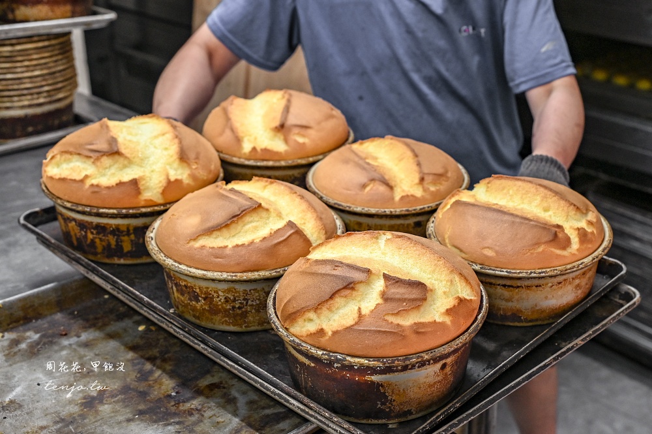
> Estimate the distance that separates pixel (491, 127) and the baked sponge cake at (377, 295).
74cm
> What depth does the camera see the baked sponge cake at (377, 295) at?
107cm
> Find the distance between the black glove and the camera.
140cm
> Distance between the black glove at (544, 169) and pixel (199, 56) please
75cm
> I'd like the distance from the camera to pixel (199, 56).
182cm
> Estimate the true distance between pixel (456, 181) and pixel (356, 193).
15cm
> Is pixel (491, 127) located more distant from the camera compared to pixel (456, 181)?
yes
> Along the viewing direction, how far away is pixel (356, 193)?
132cm
